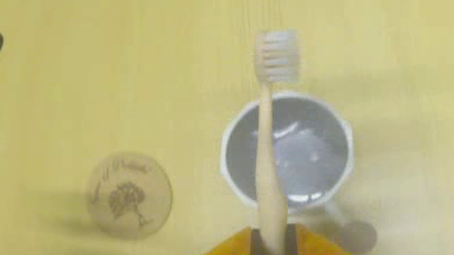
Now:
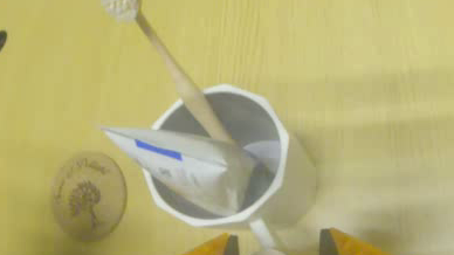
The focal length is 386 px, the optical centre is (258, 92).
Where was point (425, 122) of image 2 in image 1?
[440, 114]
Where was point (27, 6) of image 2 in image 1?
[22, 8]
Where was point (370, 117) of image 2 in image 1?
[395, 112]
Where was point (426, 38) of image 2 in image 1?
[433, 43]
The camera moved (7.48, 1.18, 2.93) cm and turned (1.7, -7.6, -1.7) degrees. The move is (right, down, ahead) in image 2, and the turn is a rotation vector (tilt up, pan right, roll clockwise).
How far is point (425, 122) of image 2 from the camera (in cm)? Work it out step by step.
Match in image 1: (440, 114)
Lens distortion: too large to triangulate
Depth by eye ≈ 24.3 cm
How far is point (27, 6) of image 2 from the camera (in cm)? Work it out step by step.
Match in image 1: (22, 8)
Lens distortion: too large to triangulate
Depth by eye ≈ 49.9 cm
